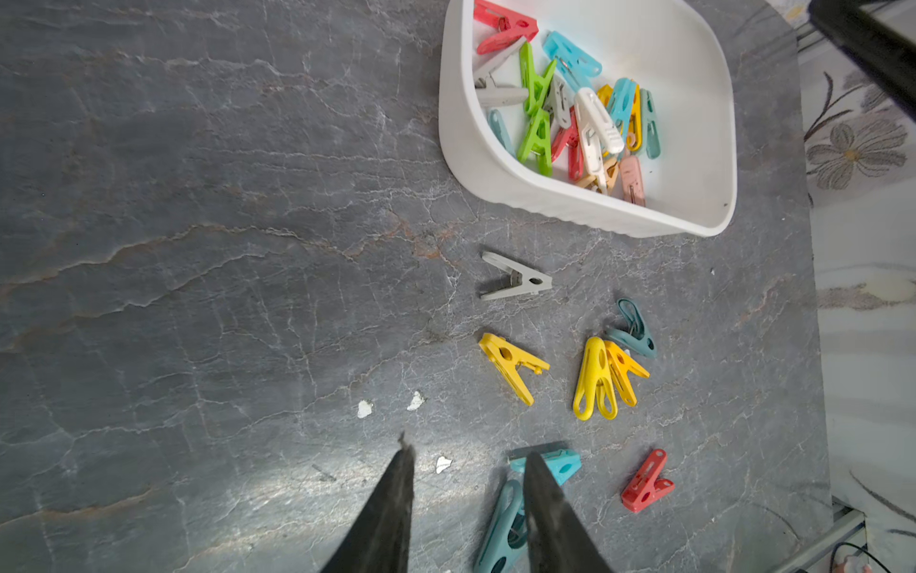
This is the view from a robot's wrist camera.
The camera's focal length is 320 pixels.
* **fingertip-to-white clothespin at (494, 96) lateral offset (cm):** right: 2
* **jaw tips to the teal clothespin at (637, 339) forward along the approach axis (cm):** 16
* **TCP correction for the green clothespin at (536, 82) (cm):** right: 5, then up: 11
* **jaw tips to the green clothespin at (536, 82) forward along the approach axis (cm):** 21
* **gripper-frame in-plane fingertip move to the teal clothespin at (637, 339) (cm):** right: 14, then down: 7
